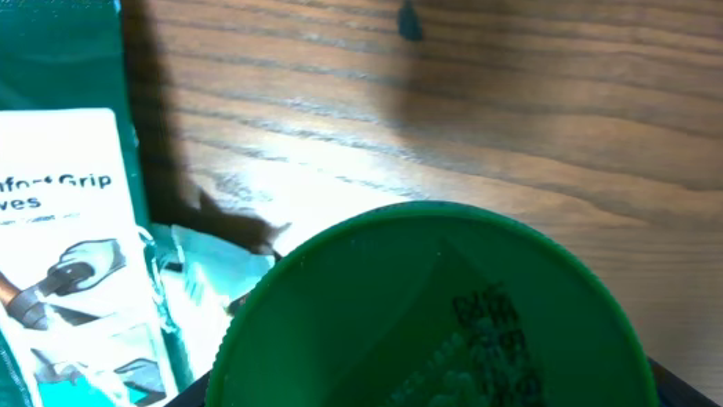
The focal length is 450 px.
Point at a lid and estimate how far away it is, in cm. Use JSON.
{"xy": [429, 342], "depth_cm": 7.1}
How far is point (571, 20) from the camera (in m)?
0.185
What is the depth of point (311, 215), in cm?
21.6
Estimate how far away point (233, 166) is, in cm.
20.5
